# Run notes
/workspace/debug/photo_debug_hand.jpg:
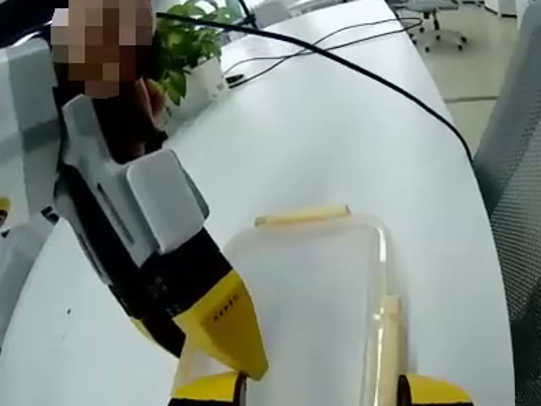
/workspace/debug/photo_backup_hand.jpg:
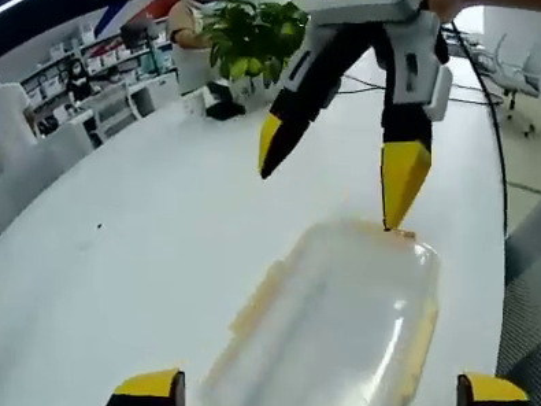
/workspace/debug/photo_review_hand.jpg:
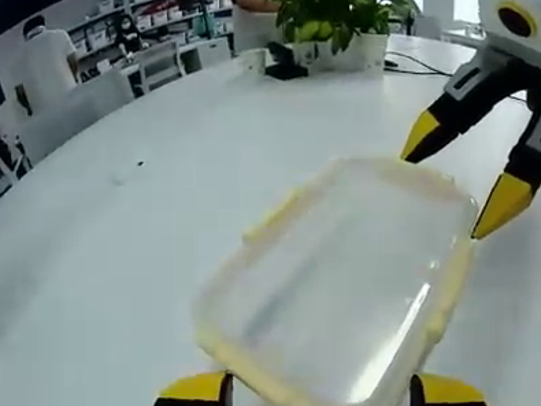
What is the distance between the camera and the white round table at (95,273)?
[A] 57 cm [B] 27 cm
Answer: [B] 27 cm
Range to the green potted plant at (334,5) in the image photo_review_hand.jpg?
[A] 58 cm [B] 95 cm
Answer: [A] 58 cm
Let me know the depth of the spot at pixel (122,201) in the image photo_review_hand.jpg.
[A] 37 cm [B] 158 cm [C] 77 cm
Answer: [A] 37 cm
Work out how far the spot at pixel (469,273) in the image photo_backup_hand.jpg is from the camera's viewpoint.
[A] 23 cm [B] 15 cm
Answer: [A] 23 cm
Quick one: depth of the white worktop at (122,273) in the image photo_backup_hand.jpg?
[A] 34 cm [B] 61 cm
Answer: [A] 34 cm
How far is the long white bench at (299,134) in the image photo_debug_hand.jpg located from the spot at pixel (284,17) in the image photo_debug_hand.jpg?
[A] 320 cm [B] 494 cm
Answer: [A] 320 cm
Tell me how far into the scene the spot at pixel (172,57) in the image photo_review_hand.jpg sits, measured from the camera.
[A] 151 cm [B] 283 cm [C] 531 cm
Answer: [B] 283 cm
